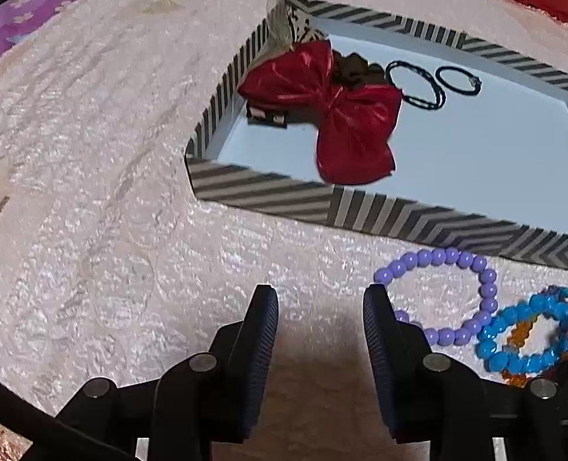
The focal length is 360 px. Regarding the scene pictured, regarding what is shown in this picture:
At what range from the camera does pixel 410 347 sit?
0.276 ft

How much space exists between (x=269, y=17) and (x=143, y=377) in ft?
0.90

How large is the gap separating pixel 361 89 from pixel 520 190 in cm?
13.8

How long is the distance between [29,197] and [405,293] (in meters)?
0.25

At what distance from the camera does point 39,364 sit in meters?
0.15

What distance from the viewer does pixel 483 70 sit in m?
0.29

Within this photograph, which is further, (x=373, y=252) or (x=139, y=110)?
(x=139, y=110)

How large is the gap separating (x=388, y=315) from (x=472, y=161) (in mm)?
184

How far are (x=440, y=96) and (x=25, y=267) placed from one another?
33.3cm

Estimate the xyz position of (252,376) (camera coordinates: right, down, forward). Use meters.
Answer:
(-0.008, 0.036, 0.083)

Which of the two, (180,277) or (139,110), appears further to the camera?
(139,110)

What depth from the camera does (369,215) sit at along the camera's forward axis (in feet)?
0.58

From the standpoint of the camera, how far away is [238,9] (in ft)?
1.14

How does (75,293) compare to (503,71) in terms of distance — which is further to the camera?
(503,71)

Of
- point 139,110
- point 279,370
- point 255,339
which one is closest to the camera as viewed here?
point 255,339

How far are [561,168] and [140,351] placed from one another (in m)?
0.33

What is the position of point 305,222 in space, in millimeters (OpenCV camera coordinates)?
(12, -4, 200)

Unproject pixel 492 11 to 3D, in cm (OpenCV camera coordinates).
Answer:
(33.0, -35.3, 42.4)

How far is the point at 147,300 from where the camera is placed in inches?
6.72

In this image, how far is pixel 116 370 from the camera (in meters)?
0.15

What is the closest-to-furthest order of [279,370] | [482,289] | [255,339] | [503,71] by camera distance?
[255,339] < [279,370] < [482,289] < [503,71]

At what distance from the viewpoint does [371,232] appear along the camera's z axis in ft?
0.63

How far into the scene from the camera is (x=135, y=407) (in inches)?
2.83
